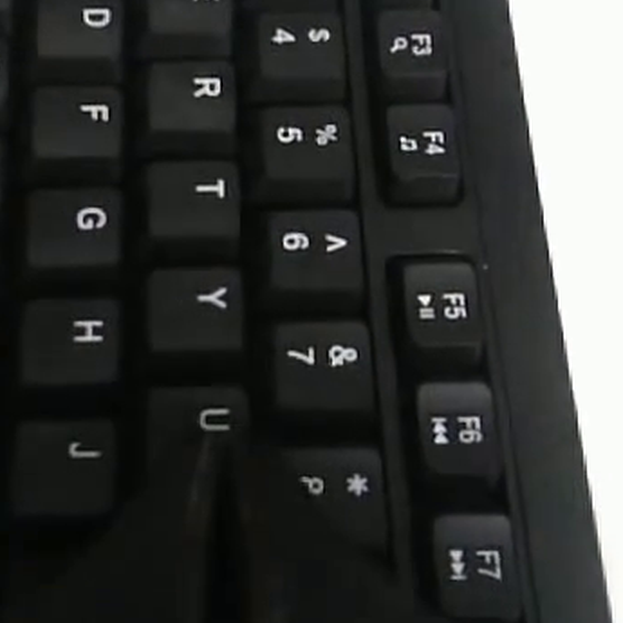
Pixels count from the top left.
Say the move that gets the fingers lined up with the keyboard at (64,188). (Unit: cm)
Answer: left by 3 centimeters; up by 4 centimeters
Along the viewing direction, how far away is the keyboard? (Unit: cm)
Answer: ~15 centimeters
